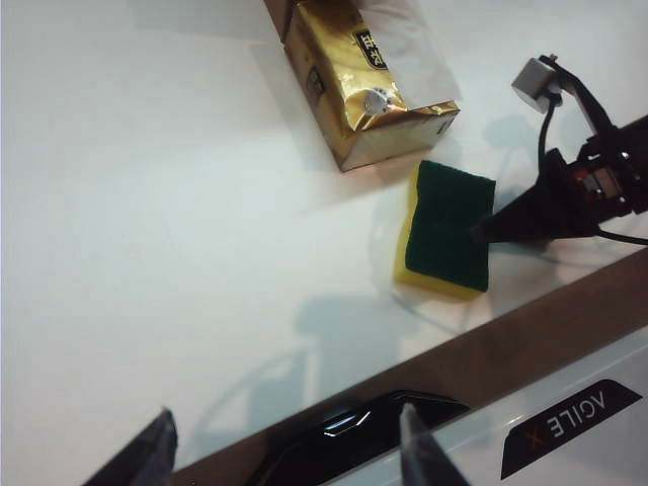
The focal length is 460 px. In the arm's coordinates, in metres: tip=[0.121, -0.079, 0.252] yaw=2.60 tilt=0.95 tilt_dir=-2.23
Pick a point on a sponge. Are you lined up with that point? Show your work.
Sponge: at (446, 232)
Where the gripper would land if lowered vertically: (257, 449)
Error right in the image ≈ 0.136 m
Error up in the image ≈ 0.162 m
Image right, in the arm's axes = (cos(yaw), sin(yaw)) = (cos(2.60), sin(2.60)) = (-0.857, 0.516)
Image up, in the arm's axes = (-sin(yaw), cos(yaw)) = (-0.516, -0.857)
Move = error right × image right + error up × image up = 0.136 × (-0.857, 0.516) + 0.162 × (-0.516, -0.857) = (-0.200, -0.069) m
New position = tip + move = (0.121, -0.079) + (-0.200, -0.069) = (-0.079, -0.148) m
Length of the move = √((-0.200)² + (-0.069)²) = 0.212 m
Lined up (within 0.02 m)? 0.212 ≥ 0.02, so no
